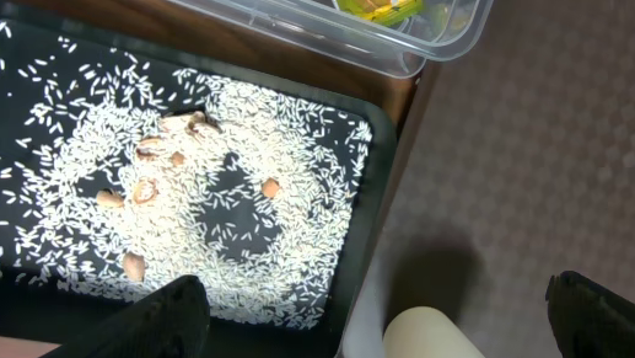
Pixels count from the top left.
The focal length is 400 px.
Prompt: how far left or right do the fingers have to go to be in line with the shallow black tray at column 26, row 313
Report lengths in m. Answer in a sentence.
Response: Centering the tool tip on the shallow black tray at column 26, row 313 calls for a sideways translation of 0.223 meters left.

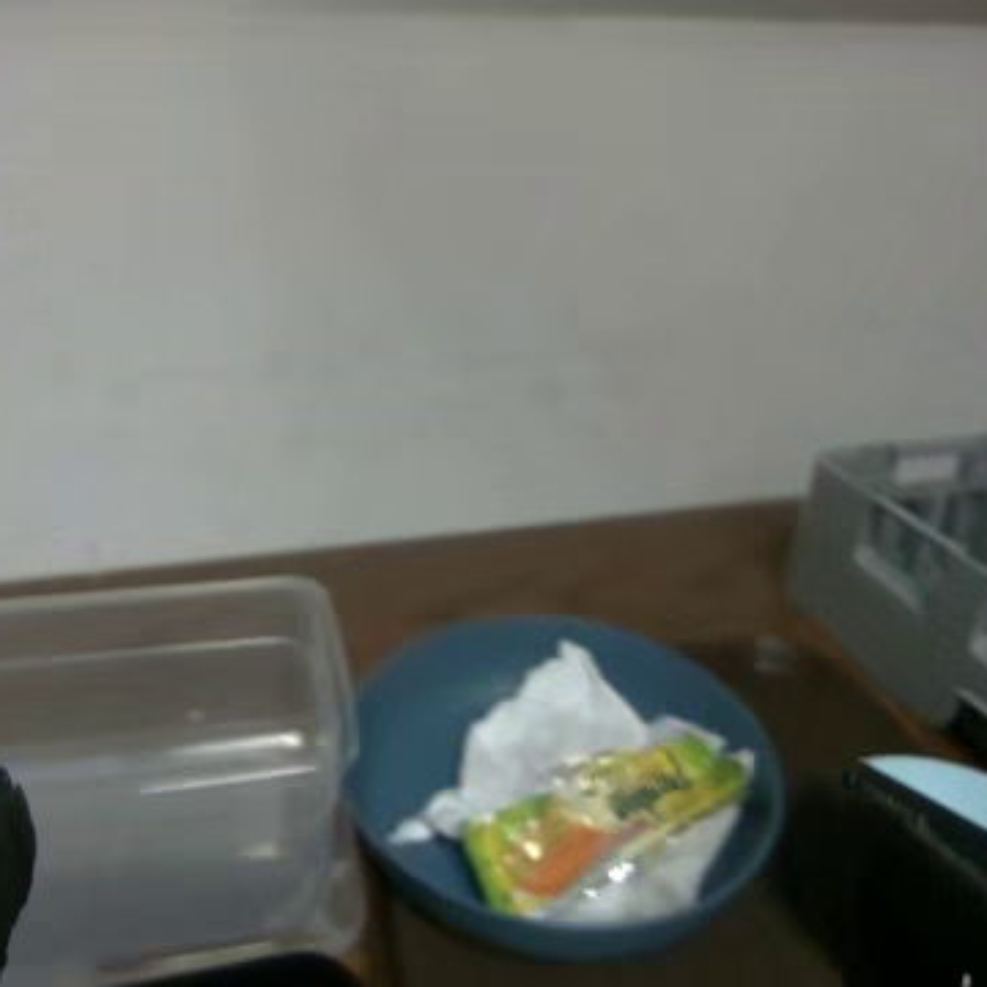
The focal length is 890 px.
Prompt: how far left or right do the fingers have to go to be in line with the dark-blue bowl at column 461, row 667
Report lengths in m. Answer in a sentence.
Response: Centering the tool tip on the dark-blue bowl at column 461, row 667 calls for a sideways translation of 0.029 meters right.

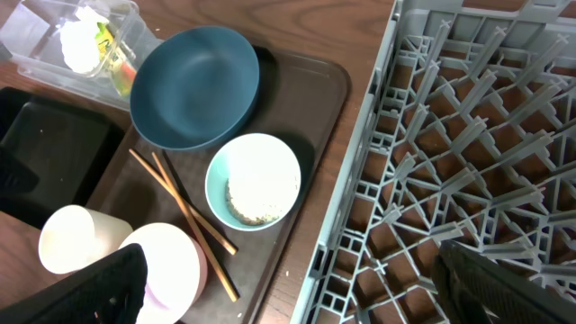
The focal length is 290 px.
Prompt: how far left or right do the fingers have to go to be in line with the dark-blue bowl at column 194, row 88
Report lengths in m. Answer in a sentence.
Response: Centering the tool tip on the dark-blue bowl at column 194, row 88 calls for a sideways translation of 0.148 meters left.

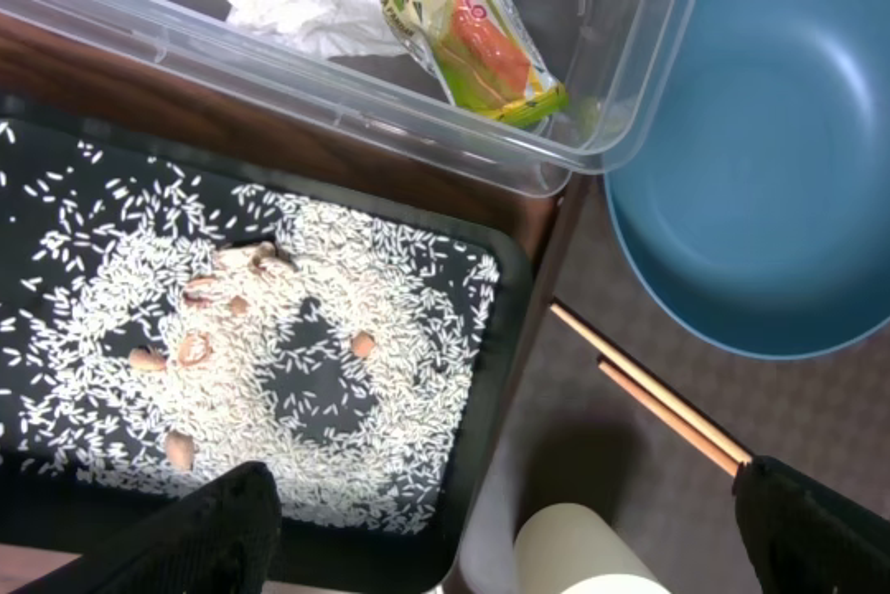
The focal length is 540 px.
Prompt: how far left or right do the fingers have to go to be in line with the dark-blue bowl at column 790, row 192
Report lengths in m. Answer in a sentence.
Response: Centering the tool tip on the dark-blue bowl at column 790, row 192 calls for a sideways translation of 0.168 meters right.

